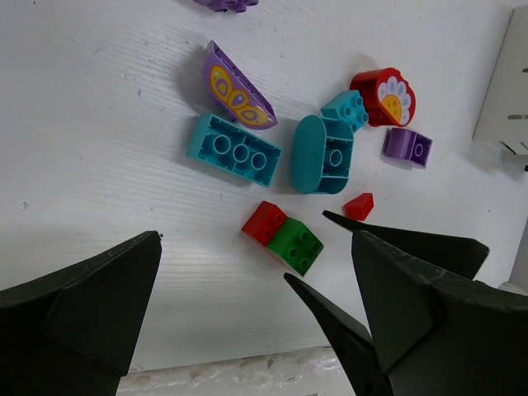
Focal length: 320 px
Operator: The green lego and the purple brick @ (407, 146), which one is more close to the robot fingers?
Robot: green lego
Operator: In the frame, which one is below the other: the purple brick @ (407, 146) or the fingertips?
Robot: the fingertips
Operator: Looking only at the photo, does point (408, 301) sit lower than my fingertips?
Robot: yes
